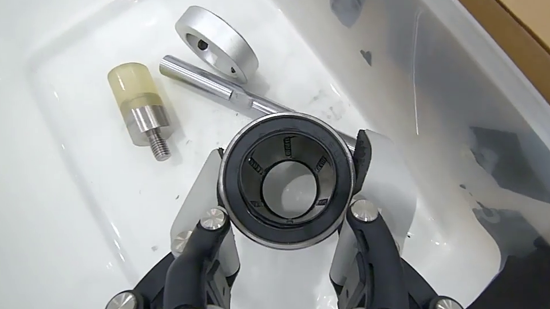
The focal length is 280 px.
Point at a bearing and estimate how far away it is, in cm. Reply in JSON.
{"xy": [238, 197], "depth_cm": 10.2}
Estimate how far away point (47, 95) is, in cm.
18.3
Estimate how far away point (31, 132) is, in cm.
18.0
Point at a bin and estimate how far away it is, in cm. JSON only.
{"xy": [518, 111], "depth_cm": 8.2}
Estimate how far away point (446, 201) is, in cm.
15.2
